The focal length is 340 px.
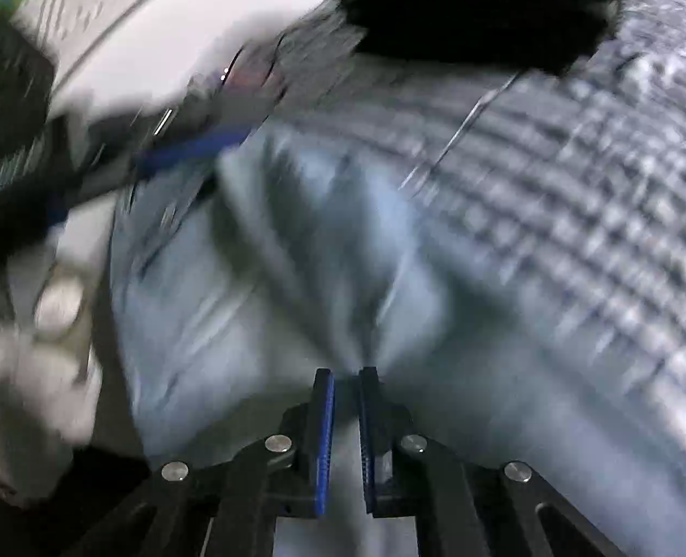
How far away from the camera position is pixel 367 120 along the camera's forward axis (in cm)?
20.4

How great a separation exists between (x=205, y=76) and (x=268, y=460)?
0.541 metres

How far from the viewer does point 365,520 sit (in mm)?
98

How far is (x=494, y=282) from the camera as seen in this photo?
4.65 inches

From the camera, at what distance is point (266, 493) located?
60 mm

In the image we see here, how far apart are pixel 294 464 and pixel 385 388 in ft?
0.170

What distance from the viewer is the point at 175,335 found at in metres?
0.180

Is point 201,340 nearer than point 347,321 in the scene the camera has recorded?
No

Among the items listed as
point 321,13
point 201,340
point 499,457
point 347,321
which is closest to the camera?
point 499,457

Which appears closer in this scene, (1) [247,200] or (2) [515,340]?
(2) [515,340]

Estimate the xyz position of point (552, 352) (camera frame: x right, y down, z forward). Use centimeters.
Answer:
(7.3, 2.5, 9.8)

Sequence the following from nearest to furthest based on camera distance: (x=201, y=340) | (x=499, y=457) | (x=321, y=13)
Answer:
(x=499, y=457), (x=201, y=340), (x=321, y=13)

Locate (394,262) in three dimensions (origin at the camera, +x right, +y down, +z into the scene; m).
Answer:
(0.020, -0.006, 0.131)

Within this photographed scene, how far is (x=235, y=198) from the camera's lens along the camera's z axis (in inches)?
7.78

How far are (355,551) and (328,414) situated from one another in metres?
0.063

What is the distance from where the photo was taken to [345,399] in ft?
0.392

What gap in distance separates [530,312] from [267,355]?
111 mm

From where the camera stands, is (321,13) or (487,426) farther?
(321,13)

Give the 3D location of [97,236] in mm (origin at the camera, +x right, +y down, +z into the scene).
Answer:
(-410, -74, 449)

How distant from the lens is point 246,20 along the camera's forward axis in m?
0.401

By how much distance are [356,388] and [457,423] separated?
3.8 cm

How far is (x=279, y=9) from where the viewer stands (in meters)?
0.415

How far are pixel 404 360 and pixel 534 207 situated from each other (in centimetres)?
8.5
